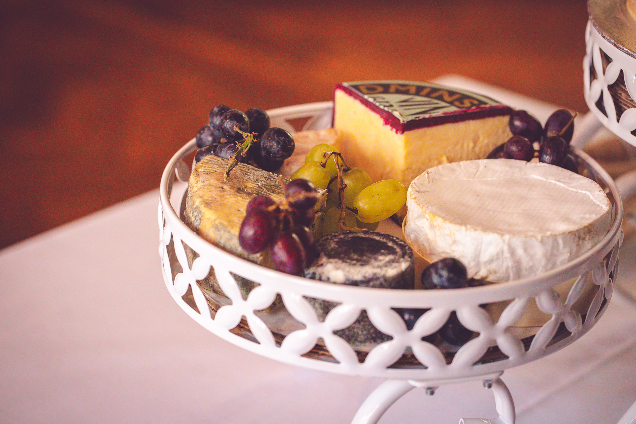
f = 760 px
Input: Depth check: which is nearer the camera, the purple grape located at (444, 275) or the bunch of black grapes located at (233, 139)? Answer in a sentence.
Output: In the depth comparison of the purple grape located at (444, 275) and the bunch of black grapes located at (233, 139), the closer one is the purple grape.
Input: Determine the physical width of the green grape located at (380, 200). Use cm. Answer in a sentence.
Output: The green grape located at (380, 200) is approximately 2.3 centimeters in width.
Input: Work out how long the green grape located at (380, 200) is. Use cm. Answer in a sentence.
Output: The estimated length of the green grape located at (380, 200) is 3.4 centimeters.
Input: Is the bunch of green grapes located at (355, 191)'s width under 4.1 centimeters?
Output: no
